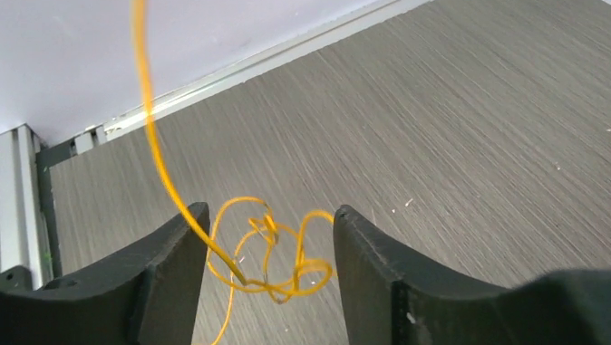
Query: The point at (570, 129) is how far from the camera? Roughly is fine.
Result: Roughly 41 cm from the viewpoint.
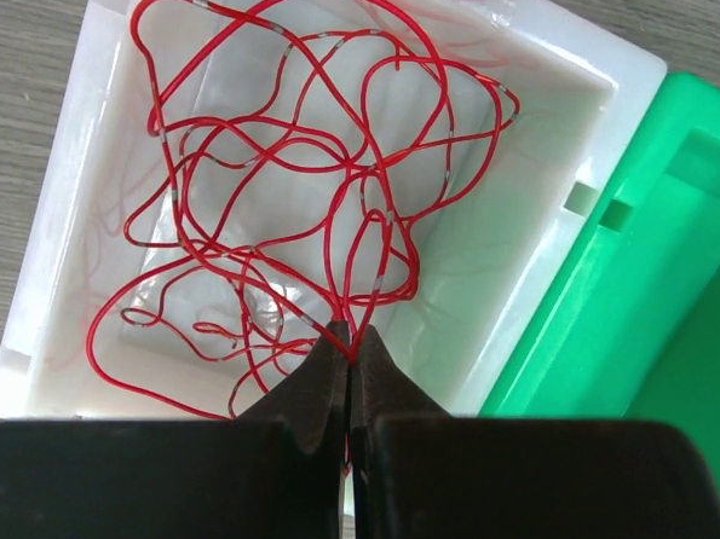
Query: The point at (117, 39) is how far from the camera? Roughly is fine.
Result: Roughly 11 cm from the viewpoint.
